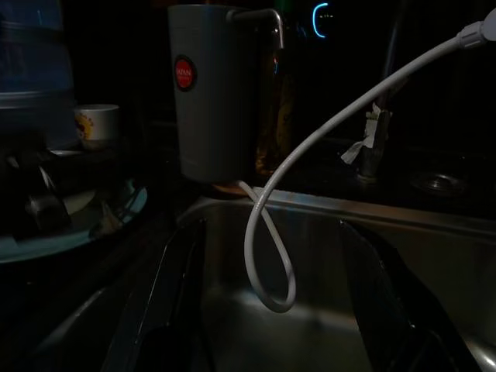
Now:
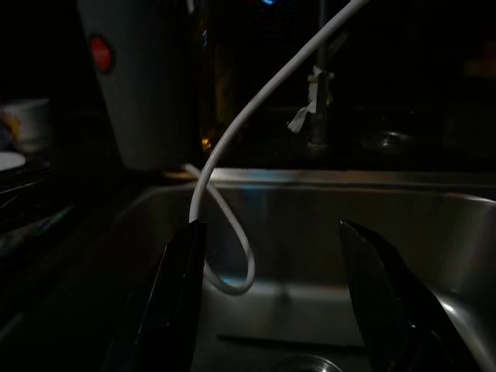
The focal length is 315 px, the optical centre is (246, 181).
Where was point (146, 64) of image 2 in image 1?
[222, 87]
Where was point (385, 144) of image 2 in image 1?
[435, 186]
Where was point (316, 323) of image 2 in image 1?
[347, 354]
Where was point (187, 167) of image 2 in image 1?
[240, 183]
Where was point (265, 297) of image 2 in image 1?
[299, 319]
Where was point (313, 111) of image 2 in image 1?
[370, 146]
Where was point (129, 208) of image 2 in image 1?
[184, 215]
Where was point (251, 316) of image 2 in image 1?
[282, 336]
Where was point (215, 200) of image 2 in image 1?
[263, 218]
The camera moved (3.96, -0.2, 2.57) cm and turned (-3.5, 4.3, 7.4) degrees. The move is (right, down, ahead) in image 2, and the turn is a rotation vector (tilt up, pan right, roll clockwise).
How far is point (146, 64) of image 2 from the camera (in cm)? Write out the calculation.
In image 1: (222, 87)
Lens distortion: small
Without the rotation = (222, 87) rotated by (3.5, -4.3, -7.4) degrees = (184, 70)
Parallax in x = 184 − 146 = 38 px
Pixels from centre = 184 − 246 = -62 px
Depth = (focal length × move right − pixels from centre × move ahead) / parallax = (315 × 3.96 − (-62) × 2.57) / 38 = (1247.4 − (-159.34)) / 38 = 1406.74 / 38 = 37.0 cm
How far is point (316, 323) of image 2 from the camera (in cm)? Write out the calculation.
In image 1: (347, 354)
Lens distortion: small
Without the rotation = (347, 354) rotated by (3.5, -4.3, -7.4) degrees = (338, 314)
Parallax in x = 338 − 316 = 22 px
Pixels from centre = 338 − 246 = 92 px
Depth = (focal length × move right − pixels from centre × move ahead) / parallax = (315 × 3.96 − 92 × 2.57) / 22 = (1247.4 − 236.44) / 22 = 1010.96 / 22 = 46.0 cm
